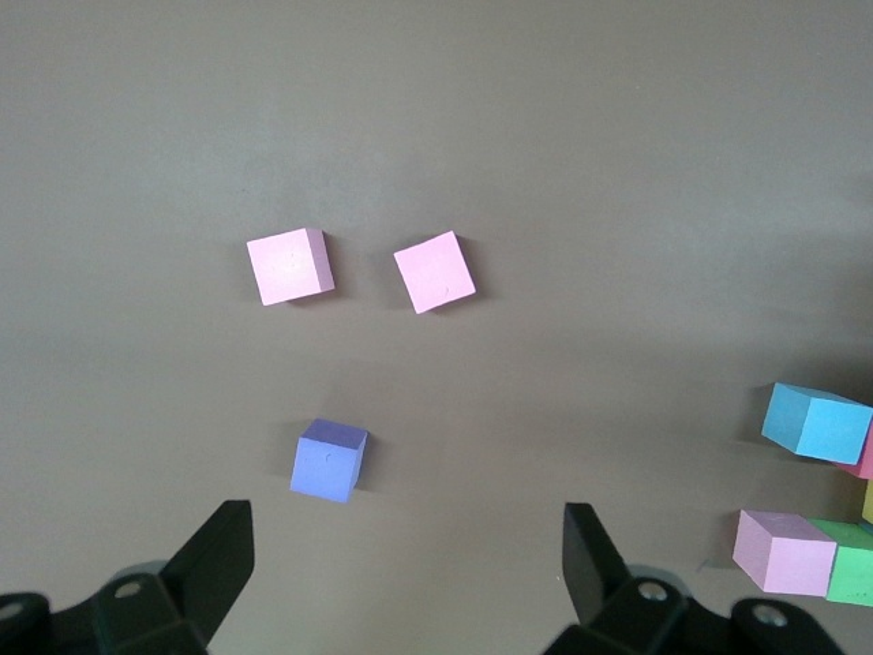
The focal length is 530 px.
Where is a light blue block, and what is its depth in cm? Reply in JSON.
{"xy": [816, 423], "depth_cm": 50.0}
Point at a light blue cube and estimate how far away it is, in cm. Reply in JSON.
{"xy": [329, 456], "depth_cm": 53.2}
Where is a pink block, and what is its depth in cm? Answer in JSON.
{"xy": [289, 262], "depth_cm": 50.7}
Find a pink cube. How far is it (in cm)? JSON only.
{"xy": [780, 549], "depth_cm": 52.2}
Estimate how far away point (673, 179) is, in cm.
53.6
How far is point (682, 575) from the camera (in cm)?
59.4
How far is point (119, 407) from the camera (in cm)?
59.6
